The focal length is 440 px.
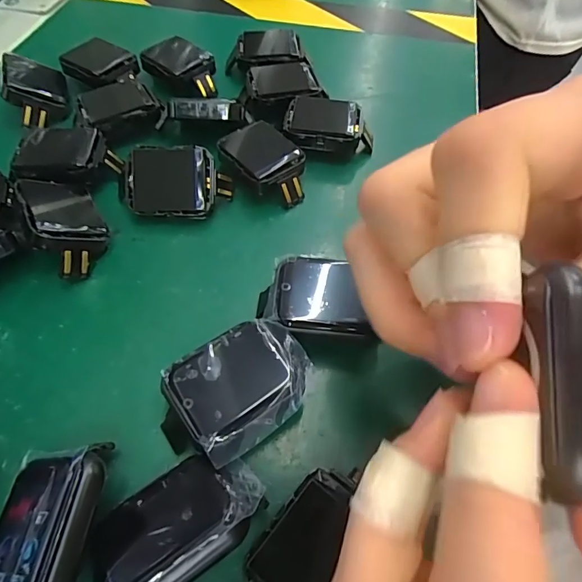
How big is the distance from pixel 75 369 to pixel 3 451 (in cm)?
3.5

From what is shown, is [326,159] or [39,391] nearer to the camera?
[39,391]

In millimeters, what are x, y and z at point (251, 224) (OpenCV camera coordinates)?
(-19, -32, 212)

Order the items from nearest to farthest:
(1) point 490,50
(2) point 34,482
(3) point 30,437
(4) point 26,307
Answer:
(2) point 34,482, (3) point 30,437, (4) point 26,307, (1) point 490,50

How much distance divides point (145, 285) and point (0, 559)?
0.105m

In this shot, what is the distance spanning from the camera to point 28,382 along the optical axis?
0.542 ft

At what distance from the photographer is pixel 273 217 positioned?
0.215 metres

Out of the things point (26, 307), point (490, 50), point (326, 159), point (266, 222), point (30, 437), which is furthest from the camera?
point (490, 50)

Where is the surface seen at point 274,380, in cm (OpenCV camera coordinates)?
(-0.5, 3.0, 14.9)

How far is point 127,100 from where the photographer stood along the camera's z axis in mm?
237

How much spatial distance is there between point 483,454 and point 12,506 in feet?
0.442

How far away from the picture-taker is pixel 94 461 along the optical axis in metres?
0.132

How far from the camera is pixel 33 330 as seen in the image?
0.582 ft

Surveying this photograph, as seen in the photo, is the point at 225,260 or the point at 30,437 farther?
the point at 225,260

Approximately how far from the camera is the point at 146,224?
0.691ft

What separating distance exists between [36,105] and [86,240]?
103mm

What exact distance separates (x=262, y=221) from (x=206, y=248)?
30 mm

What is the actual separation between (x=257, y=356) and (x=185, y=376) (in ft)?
0.083

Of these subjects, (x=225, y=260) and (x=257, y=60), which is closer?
(x=225, y=260)

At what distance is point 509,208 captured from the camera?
0.085 m

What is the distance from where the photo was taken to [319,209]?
21.9 centimetres

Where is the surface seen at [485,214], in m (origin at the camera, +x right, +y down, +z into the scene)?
(0.038, -0.015, 0.085)

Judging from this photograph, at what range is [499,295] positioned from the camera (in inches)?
3.20
